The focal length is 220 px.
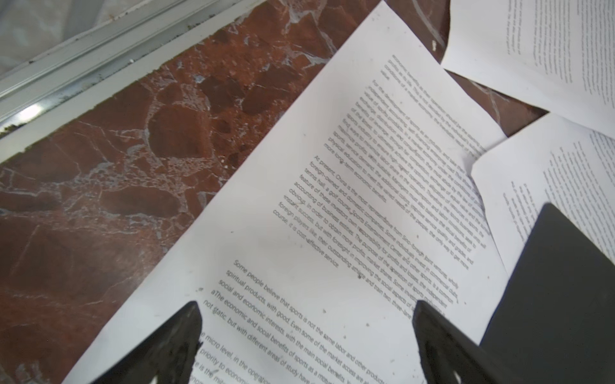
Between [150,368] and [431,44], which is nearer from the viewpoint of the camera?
[150,368]

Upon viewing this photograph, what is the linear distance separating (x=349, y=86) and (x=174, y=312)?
0.176 metres

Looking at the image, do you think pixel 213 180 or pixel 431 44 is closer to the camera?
pixel 213 180

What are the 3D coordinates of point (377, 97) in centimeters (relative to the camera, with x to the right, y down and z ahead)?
(5.3, -6.6, 16.3)

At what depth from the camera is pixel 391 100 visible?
16.5 centimetres

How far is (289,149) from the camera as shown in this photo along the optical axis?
5.69 inches

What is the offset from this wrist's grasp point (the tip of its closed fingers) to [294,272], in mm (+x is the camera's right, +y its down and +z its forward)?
(-7, -2, 43)

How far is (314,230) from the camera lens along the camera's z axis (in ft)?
0.466

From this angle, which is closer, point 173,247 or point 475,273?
point 173,247

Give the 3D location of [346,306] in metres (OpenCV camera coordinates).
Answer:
(0.026, 0.071, 0.141)

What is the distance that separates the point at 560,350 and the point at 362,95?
9.78 inches

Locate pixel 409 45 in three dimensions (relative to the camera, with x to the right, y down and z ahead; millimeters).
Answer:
(83, -110, 174)

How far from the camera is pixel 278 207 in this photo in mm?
139

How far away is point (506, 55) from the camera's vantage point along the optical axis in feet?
0.637

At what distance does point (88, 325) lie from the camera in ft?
0.370

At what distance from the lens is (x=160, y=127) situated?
13.0cm

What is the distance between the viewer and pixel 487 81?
7.37 inches

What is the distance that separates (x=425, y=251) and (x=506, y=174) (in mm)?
99

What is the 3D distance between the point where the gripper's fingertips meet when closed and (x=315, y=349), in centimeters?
5.9

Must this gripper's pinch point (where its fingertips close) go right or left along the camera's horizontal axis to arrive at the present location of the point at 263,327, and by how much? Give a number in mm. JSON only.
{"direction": "left", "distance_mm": 25}

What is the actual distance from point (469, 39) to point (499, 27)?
1.59 inches

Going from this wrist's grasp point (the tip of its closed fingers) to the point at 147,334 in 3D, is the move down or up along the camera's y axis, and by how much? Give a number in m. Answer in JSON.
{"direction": "down", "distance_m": 0.023}

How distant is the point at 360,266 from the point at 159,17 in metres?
0.208

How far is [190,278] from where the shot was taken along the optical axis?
125 mm

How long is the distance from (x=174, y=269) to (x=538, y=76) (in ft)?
1.093

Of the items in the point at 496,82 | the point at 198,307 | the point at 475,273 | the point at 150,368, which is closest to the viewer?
the point at 150,368

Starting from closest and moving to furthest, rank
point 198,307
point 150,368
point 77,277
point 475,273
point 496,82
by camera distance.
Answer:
1. point 150,368
2. point 198,307
3. point 77,277
4. point 475,273
5. point 496,82
